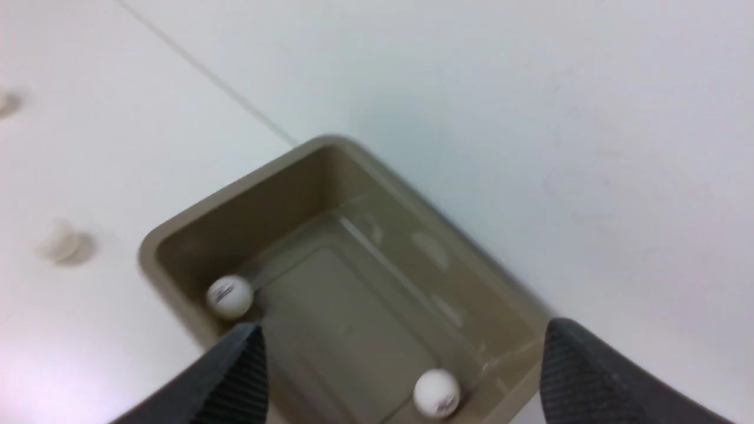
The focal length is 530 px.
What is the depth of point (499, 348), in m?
0.50
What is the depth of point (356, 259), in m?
0.56
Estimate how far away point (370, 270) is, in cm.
55.5
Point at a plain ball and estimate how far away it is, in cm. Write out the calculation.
Position in the image: (436, 389)
Edge pixels: (413, 393), (460, 393)
Size in the image = 460 - 413 = 47 px
Real size ~ 4.2 cm
Depth = focal length * real size / size in the image = 530 * 4.2 / 47 = 47.4 cm
